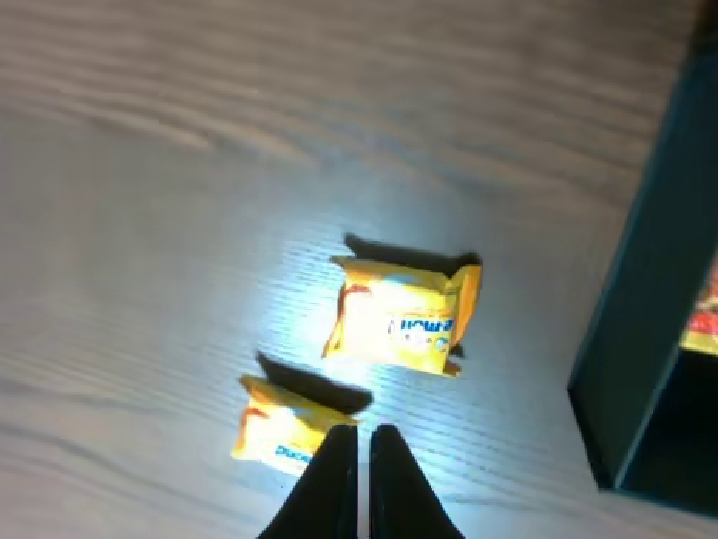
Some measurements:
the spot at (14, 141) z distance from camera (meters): 0.308
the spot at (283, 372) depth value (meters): 0.313
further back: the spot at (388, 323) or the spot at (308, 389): spot at (308, 389)
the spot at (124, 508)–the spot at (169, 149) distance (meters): 0.277
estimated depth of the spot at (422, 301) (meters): 0.256
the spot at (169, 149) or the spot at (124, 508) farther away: spot at (124, 508)
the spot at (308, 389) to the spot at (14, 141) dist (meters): 0.238
